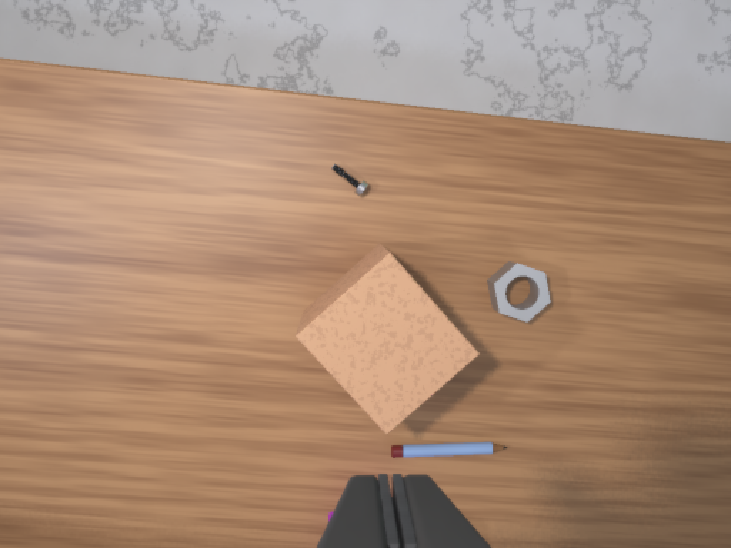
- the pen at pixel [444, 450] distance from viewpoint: 44.5 cm.
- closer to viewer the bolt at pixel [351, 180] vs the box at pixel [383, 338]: The box.
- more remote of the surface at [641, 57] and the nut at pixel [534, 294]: The surface at [641, 57].
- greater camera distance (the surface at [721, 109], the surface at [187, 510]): The surface at [721, 109].
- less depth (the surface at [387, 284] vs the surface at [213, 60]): The surface at [387, 284].
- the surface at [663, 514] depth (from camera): 47.0 cm.
